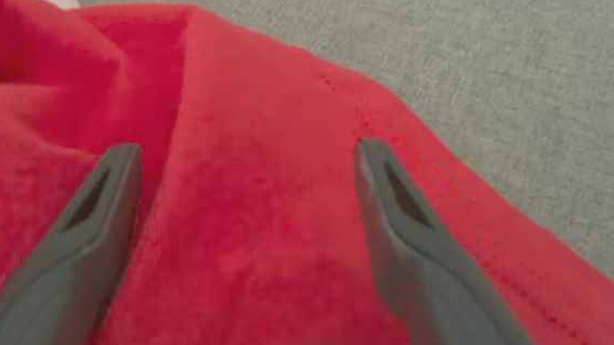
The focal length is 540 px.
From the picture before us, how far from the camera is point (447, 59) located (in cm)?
15.5

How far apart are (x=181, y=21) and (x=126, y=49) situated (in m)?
0.015

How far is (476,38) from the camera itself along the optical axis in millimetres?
160

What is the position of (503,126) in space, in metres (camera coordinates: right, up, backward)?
(0.050, 0.012, -0.140)

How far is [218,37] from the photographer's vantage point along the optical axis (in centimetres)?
12.7

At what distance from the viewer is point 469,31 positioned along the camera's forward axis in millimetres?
163

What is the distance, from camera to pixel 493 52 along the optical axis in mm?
156

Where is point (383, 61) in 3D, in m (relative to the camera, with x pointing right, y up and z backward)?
(0.022, 0.032, -0.156)

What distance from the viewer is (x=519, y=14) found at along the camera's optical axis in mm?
167

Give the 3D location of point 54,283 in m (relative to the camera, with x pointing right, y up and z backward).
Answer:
(-0.035, -0.015, -0.073)

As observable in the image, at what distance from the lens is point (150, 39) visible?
0.130 metres

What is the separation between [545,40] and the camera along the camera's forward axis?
158 millimetres

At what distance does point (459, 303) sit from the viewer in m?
0.075
